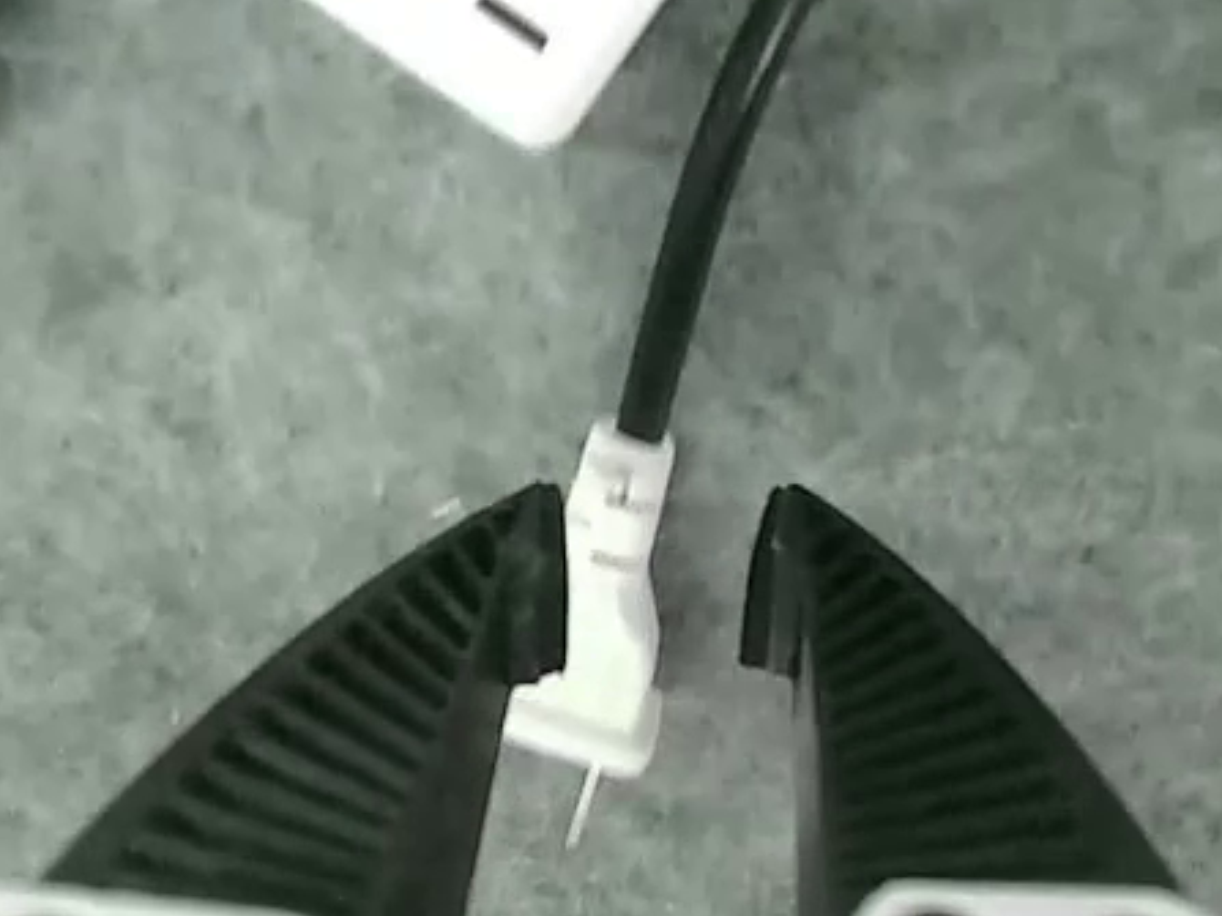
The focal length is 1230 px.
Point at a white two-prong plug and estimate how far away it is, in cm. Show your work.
Pixel: (586, 715)
Endpoints: (572, 762), (662, 440)
Size in pixels = √((662 - 572)² + (762 - 440)²) = 334 px
Real size ≈ 3.7 cm
Depth = focal length × real size / size in pixels = 1230 × 3.7 / 334 = 13.6 cm
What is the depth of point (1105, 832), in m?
0.084
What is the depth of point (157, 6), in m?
0.122
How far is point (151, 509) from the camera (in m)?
0.143
